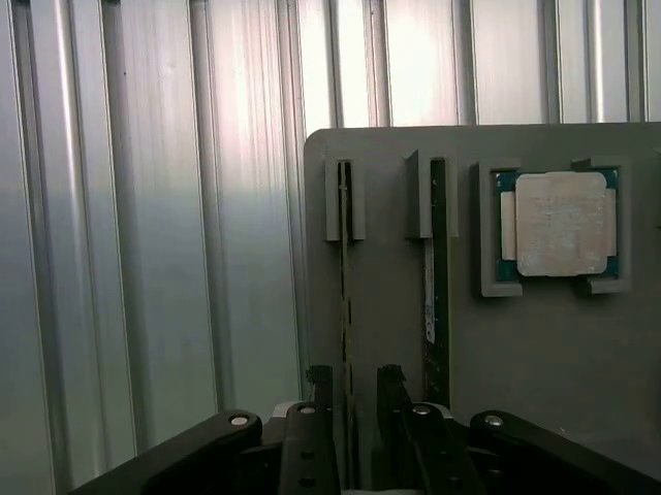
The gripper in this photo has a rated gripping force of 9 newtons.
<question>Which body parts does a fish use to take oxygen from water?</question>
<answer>A fish uses its gills to take oxygen from water.</answer>
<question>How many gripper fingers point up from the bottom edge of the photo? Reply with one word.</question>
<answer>Two</answer>
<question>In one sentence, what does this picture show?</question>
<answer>A black gripper is positioned by a grey holder containing a square processor chip and thin upright circuit boards, on a ridged metal surface.</answer>
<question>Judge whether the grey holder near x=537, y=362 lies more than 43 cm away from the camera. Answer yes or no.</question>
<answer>no</answer>
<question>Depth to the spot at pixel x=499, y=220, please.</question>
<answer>approximately 16.7 cm</answer>
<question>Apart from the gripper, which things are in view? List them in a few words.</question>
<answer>Processor chip, thin circuit boards, grey holder, ridged metal surface</answer>
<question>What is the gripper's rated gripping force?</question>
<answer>9 newtons</answer>
